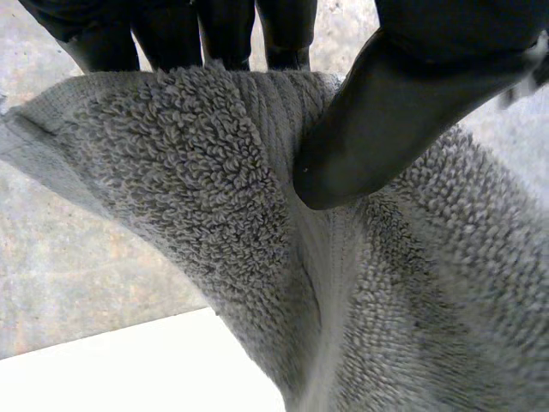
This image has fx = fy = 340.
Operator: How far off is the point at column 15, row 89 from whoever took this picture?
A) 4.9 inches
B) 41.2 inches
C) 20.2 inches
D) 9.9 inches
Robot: C)
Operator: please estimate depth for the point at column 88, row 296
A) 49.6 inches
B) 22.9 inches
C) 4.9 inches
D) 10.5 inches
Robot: B)
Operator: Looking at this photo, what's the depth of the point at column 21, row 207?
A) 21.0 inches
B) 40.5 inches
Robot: A)
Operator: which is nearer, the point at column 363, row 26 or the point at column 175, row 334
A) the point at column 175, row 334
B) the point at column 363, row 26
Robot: A)
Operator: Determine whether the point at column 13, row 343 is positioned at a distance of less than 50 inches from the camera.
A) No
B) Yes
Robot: B)
